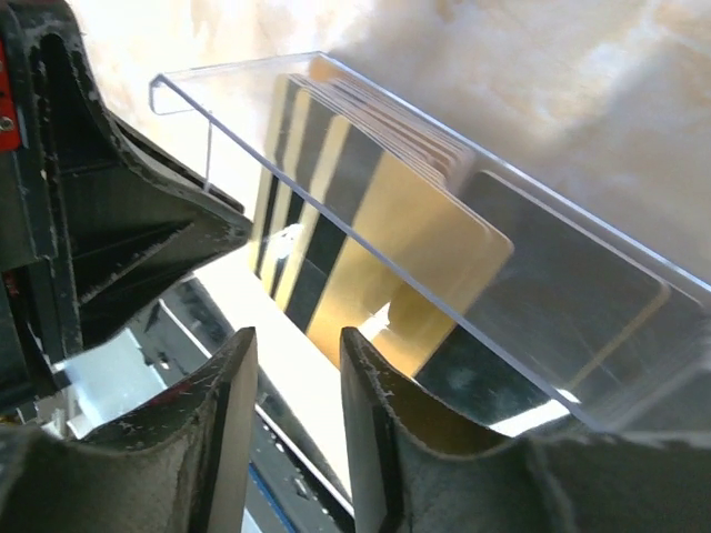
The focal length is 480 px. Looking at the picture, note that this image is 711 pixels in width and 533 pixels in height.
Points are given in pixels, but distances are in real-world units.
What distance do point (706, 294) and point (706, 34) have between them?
5.7cm

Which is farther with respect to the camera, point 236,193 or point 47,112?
point 236,193

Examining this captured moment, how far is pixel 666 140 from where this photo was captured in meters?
0.113

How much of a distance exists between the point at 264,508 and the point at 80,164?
1.078ft

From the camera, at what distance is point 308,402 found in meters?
0.265

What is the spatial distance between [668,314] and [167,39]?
0.732ft

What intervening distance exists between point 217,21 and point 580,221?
0.514 ft

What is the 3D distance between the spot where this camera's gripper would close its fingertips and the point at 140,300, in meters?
0.057

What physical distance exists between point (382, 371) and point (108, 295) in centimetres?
9.6

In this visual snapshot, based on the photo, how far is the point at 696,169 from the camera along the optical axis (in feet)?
0.367

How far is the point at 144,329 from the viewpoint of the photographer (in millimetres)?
380

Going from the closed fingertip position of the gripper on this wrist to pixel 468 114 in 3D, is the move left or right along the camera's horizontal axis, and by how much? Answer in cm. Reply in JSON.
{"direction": "right", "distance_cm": 4.9}

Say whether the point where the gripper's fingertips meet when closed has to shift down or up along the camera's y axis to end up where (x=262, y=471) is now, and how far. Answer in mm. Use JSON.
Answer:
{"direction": "down", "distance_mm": 127}

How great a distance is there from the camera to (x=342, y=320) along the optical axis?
7.11 inches

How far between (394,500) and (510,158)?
10.0cm

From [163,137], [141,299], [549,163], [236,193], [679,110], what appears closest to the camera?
[679,110]

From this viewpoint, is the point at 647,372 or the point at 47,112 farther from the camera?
the point at 647,372

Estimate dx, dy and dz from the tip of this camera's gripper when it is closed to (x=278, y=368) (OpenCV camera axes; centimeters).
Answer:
(-2.7, 3.7, 12.5)

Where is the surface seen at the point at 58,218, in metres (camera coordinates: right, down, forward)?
(-0.067, -0.011, 0.102)

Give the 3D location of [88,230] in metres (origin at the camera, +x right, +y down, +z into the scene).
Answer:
(-0.074, -0.010, 0.127)

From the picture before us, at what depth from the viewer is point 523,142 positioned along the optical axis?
13.3 cm

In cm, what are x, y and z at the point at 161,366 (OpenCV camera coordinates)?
(-16.2, 8.4, 38.6)

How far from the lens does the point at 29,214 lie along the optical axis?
3.46 inches

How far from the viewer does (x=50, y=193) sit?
9.7cm

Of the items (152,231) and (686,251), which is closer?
(686,251)

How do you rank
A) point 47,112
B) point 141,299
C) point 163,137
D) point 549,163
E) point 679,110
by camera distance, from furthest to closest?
point 163,137, point 141,299, point 549,163, point 679,110, point 47,112

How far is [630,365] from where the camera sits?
0.122 metres
